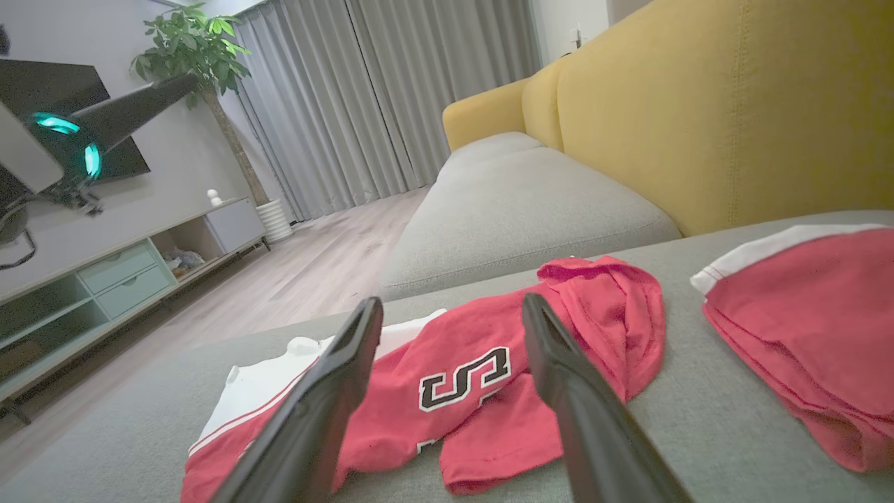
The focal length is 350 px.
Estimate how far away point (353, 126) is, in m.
3.462
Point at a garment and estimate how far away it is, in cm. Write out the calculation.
Pixel: (451, 392)
Endpoints: (458, 308), (535, 467)
Span in the image = sqrt((535 - 458)^2 + (467 - 308)^2) = 177 px
True span ≈ 12.1 cm
Distance from the camera = focal length * true span / span in the image = 350 * 12.1 / 177 = 23.9 cm
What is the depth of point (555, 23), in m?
2.231
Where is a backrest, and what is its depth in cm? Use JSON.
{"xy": [724, 98], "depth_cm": 43.9}
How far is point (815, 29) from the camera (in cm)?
36.6
